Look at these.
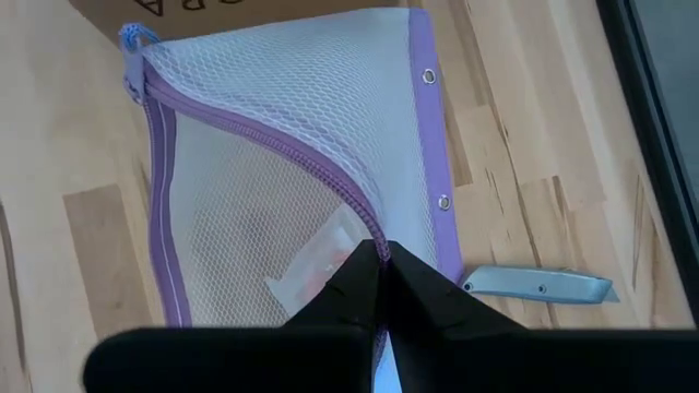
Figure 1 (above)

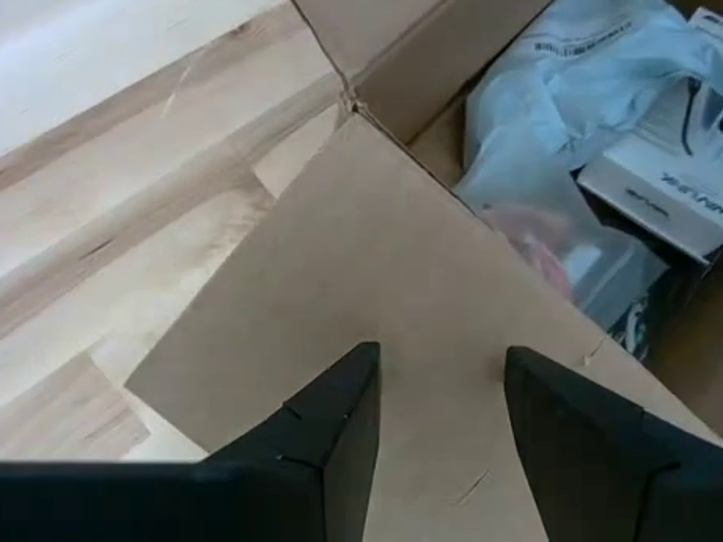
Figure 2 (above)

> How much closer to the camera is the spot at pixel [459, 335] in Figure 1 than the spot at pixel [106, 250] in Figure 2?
6.5 inches.
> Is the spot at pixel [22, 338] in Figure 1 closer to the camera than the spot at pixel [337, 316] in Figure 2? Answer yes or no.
No.
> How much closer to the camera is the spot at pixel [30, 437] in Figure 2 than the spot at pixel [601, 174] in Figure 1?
6.3 inches.
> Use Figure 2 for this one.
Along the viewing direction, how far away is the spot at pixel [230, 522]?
Approx. 1.6 inches.
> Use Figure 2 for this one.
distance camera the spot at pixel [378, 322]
Approx. 4.9 inches.
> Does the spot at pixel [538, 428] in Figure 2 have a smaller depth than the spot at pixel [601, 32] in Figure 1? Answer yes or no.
Yes.
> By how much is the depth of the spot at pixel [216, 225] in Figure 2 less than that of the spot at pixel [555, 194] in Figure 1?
4.6 inches.
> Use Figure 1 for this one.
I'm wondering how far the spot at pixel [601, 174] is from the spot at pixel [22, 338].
Approx. 21.3 inches.
